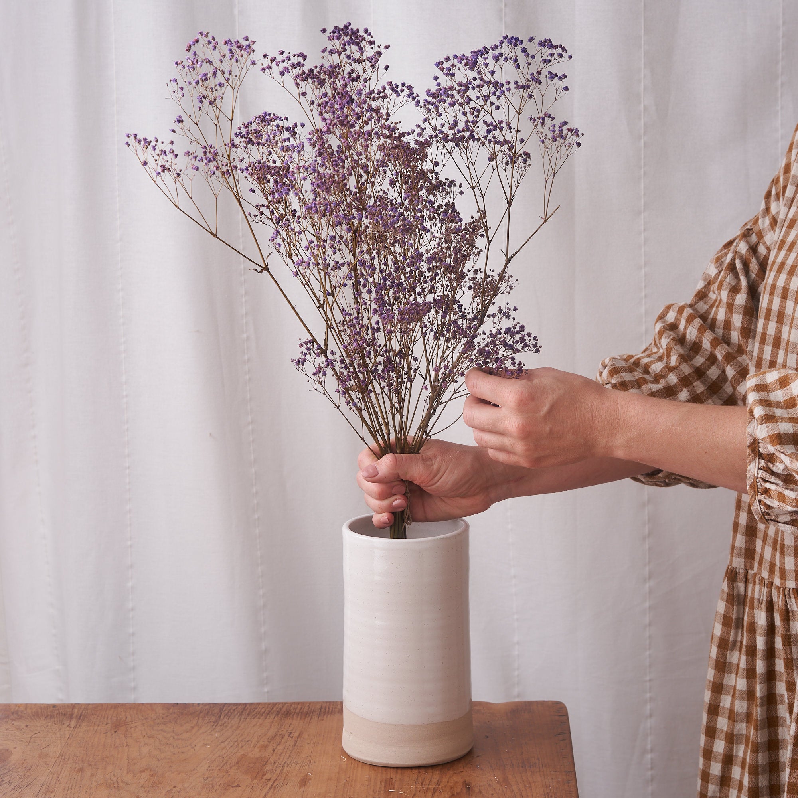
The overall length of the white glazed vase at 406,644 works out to 18.5 cm.
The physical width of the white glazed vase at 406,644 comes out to 9.7 cm.
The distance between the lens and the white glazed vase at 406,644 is 97.0 cm.
